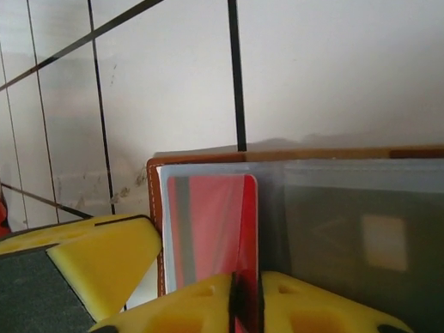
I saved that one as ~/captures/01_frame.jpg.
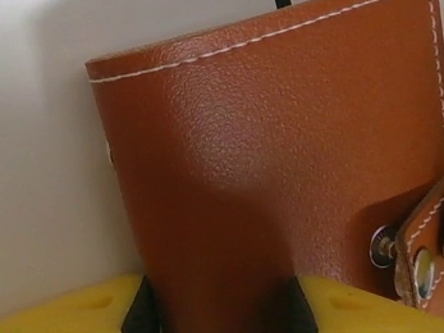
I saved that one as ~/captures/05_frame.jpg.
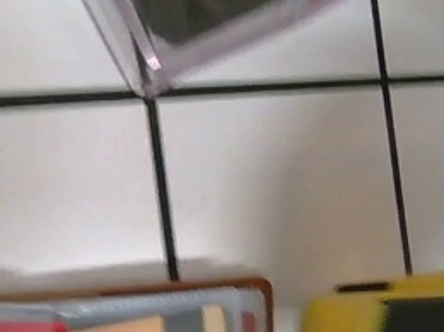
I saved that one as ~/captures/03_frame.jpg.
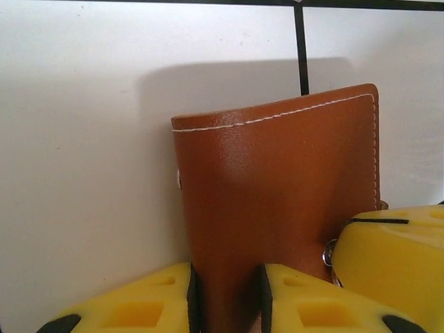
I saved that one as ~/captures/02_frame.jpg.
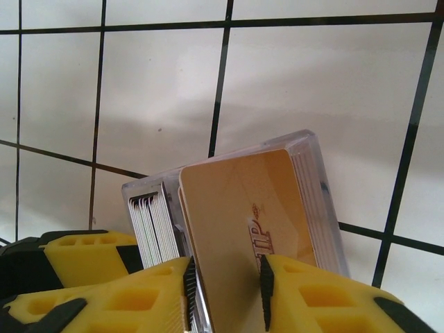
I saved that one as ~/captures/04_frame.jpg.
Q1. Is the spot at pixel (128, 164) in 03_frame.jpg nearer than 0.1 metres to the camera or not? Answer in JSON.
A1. {"answer": false}

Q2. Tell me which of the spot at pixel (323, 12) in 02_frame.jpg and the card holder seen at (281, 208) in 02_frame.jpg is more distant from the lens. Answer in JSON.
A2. {"answer": "spot at pixel (323, 12) in 02_frame.jpg"}

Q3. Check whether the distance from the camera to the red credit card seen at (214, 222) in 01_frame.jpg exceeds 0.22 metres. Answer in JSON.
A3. {"answer": false}

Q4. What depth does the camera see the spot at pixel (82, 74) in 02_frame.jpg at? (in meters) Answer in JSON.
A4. {"answer_m": 0.074}

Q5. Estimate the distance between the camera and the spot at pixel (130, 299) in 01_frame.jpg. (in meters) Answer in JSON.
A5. {"answer_m": 0.183}

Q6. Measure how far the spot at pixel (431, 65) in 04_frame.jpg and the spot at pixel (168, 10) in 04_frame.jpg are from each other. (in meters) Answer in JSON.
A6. {"answer_m": 0.146}

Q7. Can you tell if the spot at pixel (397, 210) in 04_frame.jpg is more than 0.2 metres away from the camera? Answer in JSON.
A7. {"answer": false}

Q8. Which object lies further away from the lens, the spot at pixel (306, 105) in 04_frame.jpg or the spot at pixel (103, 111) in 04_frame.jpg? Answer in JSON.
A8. {"answer": "spot at pixel (103, 111) in 04_frame.jpg"}

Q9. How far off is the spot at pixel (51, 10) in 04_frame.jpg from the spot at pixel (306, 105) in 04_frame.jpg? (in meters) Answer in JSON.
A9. {"answer_m": 0.217}

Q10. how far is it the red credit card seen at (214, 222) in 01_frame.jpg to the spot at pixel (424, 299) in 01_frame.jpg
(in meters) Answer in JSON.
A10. {"answer_m": 0.064}

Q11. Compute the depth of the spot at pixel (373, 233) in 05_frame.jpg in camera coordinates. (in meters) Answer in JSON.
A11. {"answer_m": 0.101}

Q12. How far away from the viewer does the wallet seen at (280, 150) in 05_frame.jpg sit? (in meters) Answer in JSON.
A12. {"answer_m": 0.086}

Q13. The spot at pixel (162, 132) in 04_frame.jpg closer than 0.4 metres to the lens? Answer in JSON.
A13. {"answer": true}

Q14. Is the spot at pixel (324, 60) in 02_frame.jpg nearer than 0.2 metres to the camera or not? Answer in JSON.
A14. {"answer": true}

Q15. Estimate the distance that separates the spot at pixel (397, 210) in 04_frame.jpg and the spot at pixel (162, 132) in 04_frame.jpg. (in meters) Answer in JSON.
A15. {"answer_m": 0.140}

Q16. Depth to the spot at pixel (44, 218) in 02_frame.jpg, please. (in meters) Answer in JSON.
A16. {"answer_m": 0.074}

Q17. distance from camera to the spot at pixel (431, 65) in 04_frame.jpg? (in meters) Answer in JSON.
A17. {"answer_m": 0.118}

